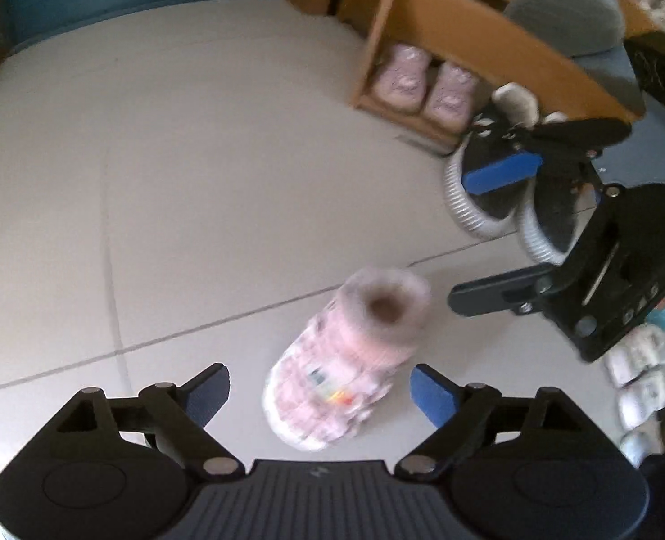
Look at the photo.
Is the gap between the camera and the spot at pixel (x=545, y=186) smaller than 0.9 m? Yep.
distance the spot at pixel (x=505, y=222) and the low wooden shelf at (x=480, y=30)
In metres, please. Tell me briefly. Somewhere around 0.269 m.
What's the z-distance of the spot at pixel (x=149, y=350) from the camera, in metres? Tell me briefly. It's 0.229 m away.
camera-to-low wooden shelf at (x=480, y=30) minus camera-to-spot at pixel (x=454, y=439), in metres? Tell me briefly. Estimated 0.271 m.
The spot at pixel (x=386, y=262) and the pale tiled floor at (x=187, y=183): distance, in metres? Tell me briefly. I get 0.222 m.
